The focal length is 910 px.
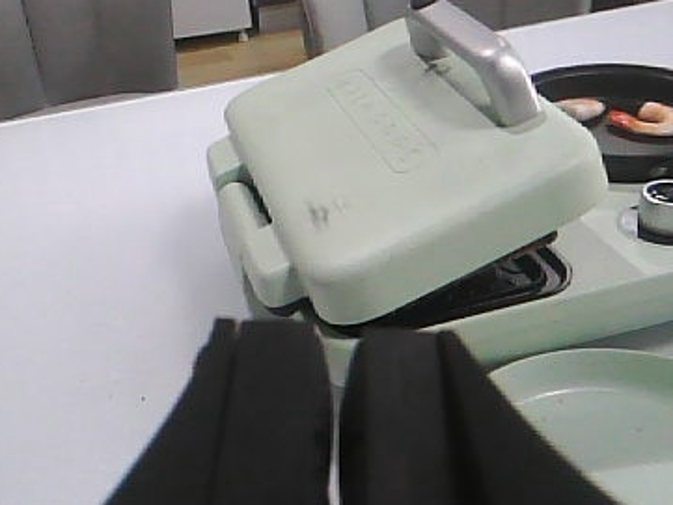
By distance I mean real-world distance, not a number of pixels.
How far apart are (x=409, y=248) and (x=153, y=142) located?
1.482 feet

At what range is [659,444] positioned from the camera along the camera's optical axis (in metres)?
0.45

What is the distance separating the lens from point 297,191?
0.50m

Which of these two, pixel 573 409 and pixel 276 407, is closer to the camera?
pixel 276 407

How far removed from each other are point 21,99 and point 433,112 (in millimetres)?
1372

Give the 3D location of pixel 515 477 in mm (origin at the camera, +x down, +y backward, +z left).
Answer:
(20, -82, -16)

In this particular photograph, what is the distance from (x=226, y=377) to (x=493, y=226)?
352mm

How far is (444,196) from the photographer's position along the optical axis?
44.8 cm

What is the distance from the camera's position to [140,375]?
1.777 feet

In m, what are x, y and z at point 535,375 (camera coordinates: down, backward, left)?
(0.064, -0.485, -0.104)

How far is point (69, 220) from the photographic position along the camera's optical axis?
28.04 inches

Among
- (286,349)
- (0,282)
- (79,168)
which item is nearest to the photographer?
(286,349)

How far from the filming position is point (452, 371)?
0.339 ft

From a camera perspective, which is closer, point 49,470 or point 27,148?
point 49,470

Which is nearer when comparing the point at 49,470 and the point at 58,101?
the point at 49,470

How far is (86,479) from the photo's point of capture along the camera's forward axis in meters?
0.47

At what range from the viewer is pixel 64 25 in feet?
5.56

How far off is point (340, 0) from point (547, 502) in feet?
4.40

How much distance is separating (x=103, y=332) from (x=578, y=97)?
386 millimetres

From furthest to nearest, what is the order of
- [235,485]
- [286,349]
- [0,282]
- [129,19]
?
[129,19], [0,282], [286,349], [235,485]

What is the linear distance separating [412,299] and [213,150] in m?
0.22

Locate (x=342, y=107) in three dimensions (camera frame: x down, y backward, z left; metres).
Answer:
(-0.089, -0.555, -0.003)

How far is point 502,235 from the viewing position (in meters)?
0.44
